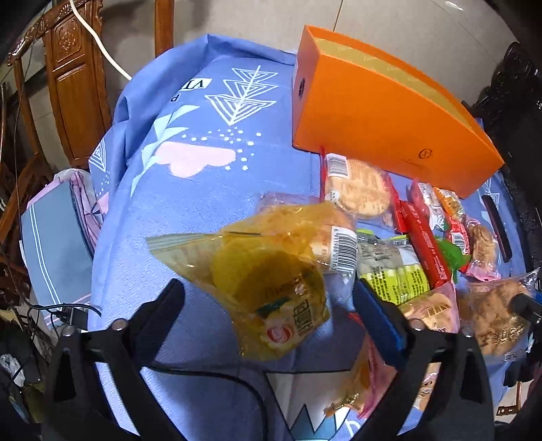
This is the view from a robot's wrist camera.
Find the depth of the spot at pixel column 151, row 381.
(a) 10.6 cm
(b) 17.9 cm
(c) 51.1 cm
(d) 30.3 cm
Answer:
a
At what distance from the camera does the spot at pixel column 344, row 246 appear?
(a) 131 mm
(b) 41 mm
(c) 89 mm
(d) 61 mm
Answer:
a
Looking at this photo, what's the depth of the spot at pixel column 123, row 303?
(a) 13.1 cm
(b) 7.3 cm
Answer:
a
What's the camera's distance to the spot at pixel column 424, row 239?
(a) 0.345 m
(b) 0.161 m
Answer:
b
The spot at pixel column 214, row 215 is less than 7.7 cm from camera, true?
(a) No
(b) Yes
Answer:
a
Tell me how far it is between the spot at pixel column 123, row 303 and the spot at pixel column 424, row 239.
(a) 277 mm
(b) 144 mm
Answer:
a
